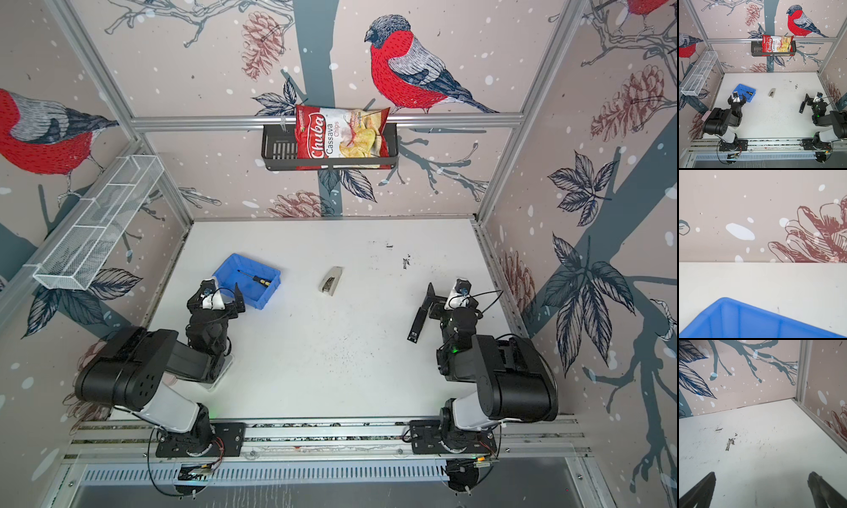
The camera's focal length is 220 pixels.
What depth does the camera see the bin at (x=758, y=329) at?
That's 24.1 centimetres.
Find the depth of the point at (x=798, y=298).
36.8 centimetres, roughly.
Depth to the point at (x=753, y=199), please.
The camera is 47.6 centimetres from the point at (x=753, y=199).
